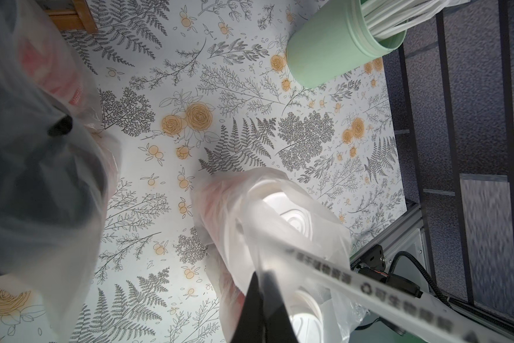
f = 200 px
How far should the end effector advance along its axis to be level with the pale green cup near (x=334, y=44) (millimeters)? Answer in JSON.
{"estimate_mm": 253}
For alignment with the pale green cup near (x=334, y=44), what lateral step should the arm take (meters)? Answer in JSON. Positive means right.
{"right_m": 0.103}
